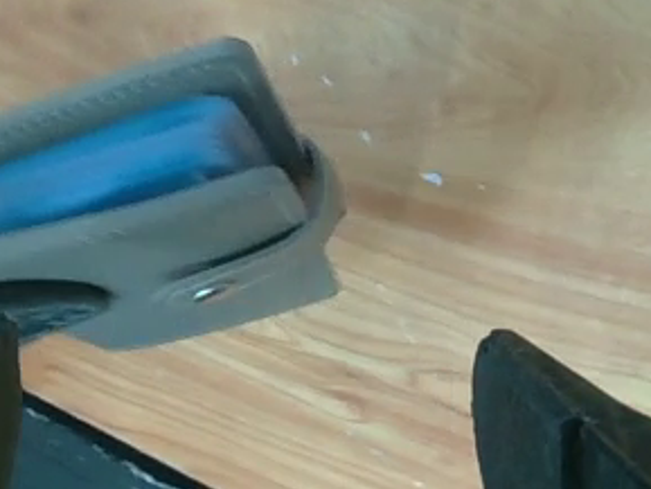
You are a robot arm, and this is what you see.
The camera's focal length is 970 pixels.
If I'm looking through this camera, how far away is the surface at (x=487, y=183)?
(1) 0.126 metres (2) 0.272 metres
(2)
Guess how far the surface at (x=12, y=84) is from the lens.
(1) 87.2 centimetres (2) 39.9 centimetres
(2)
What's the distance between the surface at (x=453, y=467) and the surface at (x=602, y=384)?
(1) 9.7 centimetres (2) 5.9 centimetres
(2)
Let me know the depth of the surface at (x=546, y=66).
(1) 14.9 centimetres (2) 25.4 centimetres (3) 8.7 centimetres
(2)
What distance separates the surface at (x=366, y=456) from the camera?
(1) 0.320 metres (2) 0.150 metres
(1)
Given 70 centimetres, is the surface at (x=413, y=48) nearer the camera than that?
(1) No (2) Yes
(2)
